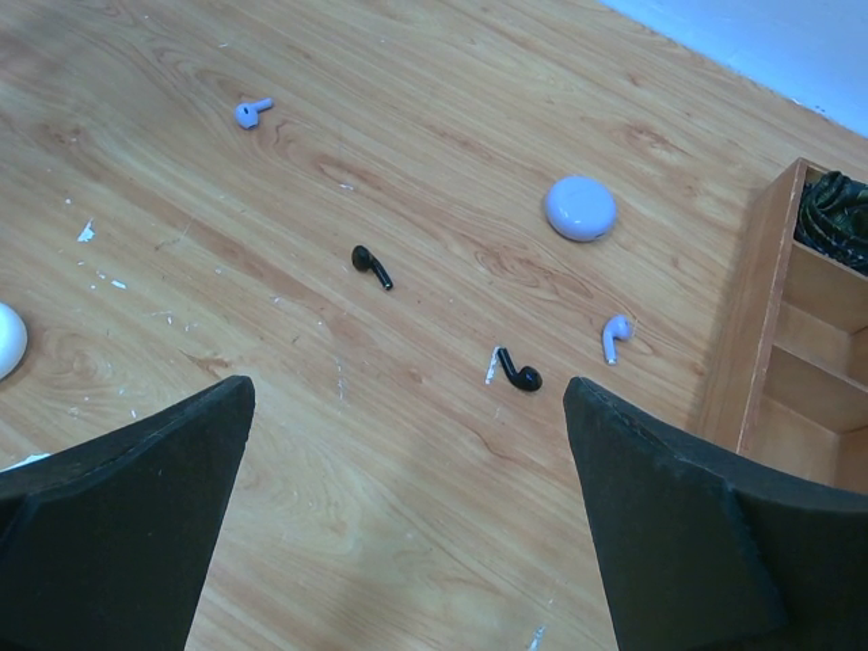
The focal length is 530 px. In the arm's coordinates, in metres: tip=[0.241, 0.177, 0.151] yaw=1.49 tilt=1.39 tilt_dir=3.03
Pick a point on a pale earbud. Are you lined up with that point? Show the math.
Pale earbud: pixel (619, 328)
Going straight down, the gripper lands at: (371, 494)
Gap right in the image ≈ 0.149 m
Gap up in the image ≈ 0.103 m
Image right, in the arm's axes = (cos(yaw), sin(yaw)) = (cos(1.49), sin(1.49)) = (0.081, 0.997)
Image up, in the arm's axes = (-sin(yaw), cos(yaw)) = (-0.997, 0.081)
Move = gap right × image right + gap up × image up = 0.149 × (0.081, 0.997) + 0.103 × (-0.997, 0.081) = (-0.091, 0.157) m
New position = tip + move = (0.241, 0.177) + (-0.091, 0.157) = (0.150, 0.334) m
Distance to move = √((-0.091)² + 0.157²) = 0.181 m
Lined up (within 0.02 m)? 0.181 ≥ 0.02, so no
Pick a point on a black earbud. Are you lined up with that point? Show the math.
Black earbud: pixel (529, 380)
Going straight down, the gripper lands at: (371, 494)
Gap right in the image ≈ 0.087 m
Gap up in the image ≈ 0.065 m
Image right, in the arm's axes = (cos(yaw), sin(yaw)) = (cos(1.49), sin(1.49)) = (0.081, 0.997)
Image up, in the arm's axes = (-sin(yaw), cos(yaw)) = (-0.997, 0.081)
Move = gap right × image right + gap up × image up = 0.087 × (0.081, 0.997) + 0.065 × (-0.997, 0.081) = (-0.058, 0.092) m
New position = tip + move = (0.241, 0.177) + (-0.058, 0.092) = (0.183, 0.269) m
Distance to move = √((-0.058)² + 0.092²) = 0.109 m
Lined up (within 0.02 m)? 0.109 ≥ 0.02, so no
